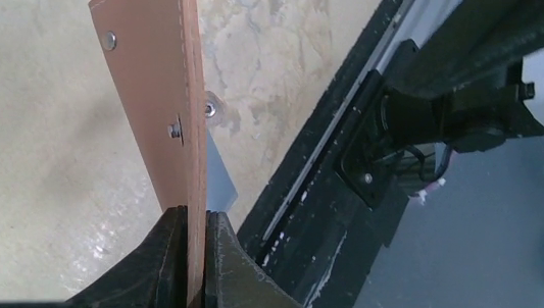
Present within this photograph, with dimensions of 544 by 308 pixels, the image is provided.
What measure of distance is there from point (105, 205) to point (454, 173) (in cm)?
44.0

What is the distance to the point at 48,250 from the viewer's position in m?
0.26

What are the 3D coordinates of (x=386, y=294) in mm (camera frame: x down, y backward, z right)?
(141, -462, 114)

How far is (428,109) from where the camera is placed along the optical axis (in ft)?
1.41

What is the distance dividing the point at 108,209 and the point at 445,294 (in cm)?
41.5

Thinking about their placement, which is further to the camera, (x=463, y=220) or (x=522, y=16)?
(x=463, y=220)

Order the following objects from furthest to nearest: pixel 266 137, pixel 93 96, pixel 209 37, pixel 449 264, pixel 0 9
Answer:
pixel 449 264 → pixel 266 137 → pixel 209 37 → pixel 93 96 → pixel 0 9

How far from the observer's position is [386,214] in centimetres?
47.2

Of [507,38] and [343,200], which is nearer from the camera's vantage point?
[507,38]

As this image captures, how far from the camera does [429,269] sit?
1.692 feet

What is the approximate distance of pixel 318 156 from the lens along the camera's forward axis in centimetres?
42.3

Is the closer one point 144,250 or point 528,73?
point 144,250

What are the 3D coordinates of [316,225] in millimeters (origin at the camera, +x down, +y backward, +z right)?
(65, -408, 39)

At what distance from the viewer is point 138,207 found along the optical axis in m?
0.30

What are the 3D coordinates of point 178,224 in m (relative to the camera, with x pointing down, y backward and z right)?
(0.019, -0.119, -0.026)

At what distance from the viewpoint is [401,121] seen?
17.93 inches

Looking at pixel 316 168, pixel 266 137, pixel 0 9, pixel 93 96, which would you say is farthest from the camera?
pixel 316 168

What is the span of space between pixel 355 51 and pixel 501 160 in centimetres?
31.9

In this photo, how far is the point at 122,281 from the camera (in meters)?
0.08

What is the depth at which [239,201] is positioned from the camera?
0.36 metres

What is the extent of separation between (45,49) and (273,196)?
21.4cm

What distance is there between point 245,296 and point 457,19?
104 mm

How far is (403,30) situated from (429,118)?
0.15 metres
